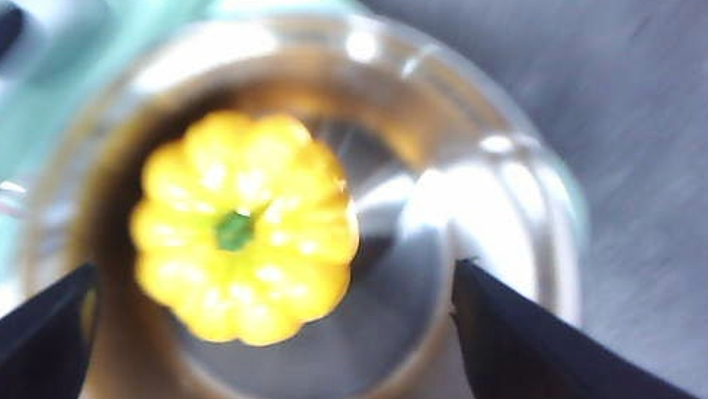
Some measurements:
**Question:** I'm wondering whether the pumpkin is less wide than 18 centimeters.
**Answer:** Yes

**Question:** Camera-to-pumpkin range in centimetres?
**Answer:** 21.1 centimeters

